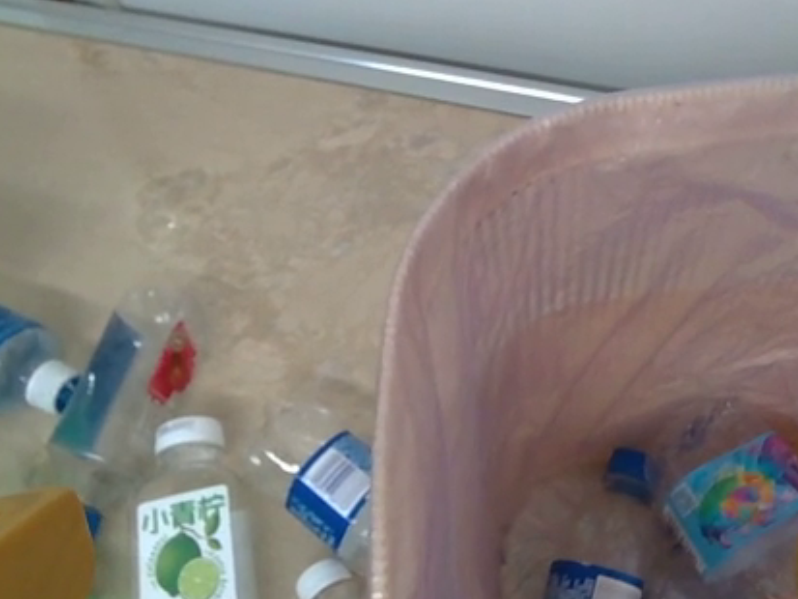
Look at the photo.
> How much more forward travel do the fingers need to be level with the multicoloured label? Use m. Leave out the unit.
0.192
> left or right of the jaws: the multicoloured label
right
